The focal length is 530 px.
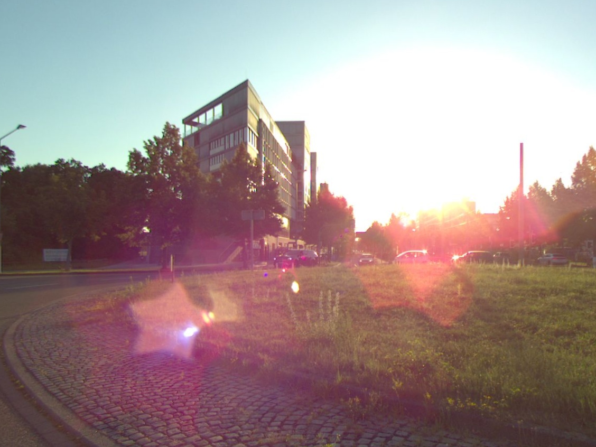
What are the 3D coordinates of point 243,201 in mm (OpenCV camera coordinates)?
(-5465, -2154, 54288)

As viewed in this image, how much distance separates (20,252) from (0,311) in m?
55.5

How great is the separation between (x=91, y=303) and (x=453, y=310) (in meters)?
9.46

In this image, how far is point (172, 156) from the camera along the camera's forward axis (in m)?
49.5

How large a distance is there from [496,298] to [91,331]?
807 centimetres

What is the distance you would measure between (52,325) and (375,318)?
19.3 feet

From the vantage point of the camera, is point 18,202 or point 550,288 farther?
point 18,202

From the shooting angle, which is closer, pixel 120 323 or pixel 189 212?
pixel 120 323

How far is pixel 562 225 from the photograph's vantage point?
76.7 m

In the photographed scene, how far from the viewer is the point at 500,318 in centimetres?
854

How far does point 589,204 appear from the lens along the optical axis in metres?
66.1

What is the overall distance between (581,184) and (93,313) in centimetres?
7065

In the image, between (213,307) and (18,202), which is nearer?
(213,307)

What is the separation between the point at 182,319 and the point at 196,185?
130ft

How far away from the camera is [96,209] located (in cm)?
4373

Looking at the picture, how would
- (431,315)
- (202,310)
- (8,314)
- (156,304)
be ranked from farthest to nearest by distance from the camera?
(8,314) → (156,304) → (202,310) → (431,315)

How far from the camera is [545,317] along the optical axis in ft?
27.5

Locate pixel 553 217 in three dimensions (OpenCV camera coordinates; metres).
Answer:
(34.10, -0.69, 69.00)

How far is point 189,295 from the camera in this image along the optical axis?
13758mm

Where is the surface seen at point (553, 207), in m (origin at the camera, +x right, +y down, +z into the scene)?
(34.62, -2.11, 69.97)

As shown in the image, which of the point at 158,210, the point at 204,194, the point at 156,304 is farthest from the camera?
the point at 204,194

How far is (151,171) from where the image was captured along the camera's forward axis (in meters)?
49.4

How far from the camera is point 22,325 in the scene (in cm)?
1005
